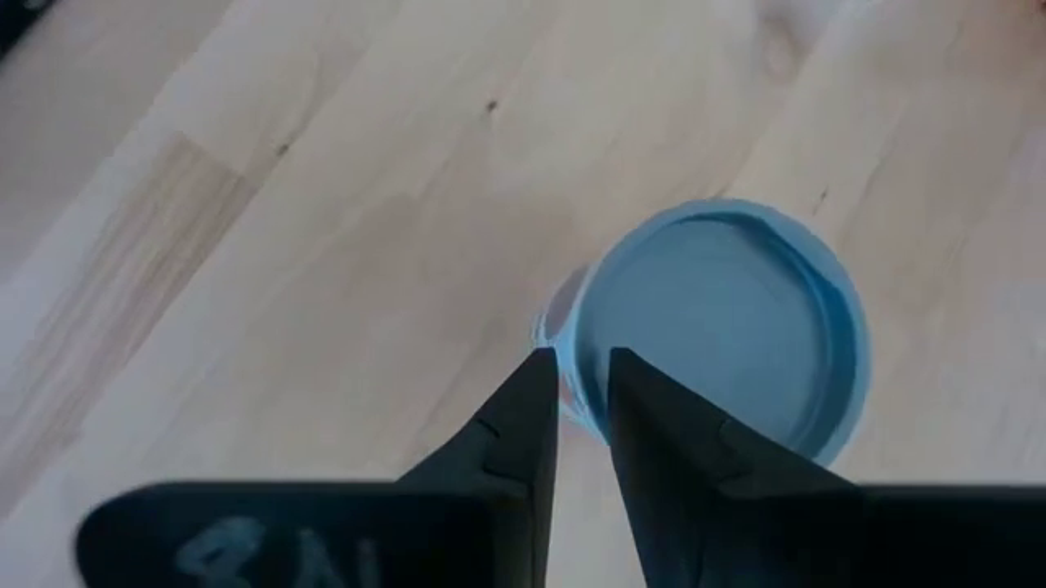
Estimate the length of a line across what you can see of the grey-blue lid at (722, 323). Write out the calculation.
Actual size ≈ 6.3 cm
Edges: (581, 305), (866, 343)
Apparent size = √((866 - 581)² + (343 - 305)²) = 288 px
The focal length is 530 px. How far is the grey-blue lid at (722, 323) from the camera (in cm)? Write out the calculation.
Distance from the camera = focal length · actual size / apparent size = 530 · 6.3 / 288 = 11.6 cm
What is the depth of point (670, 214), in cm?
11.1
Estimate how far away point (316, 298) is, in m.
0.18
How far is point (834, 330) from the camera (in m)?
0.12
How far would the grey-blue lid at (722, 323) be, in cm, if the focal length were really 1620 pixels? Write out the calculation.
Distance from the camera = focal length · actual size / apparent size = 1620 · 6.3 / 288 = 35.4 cm
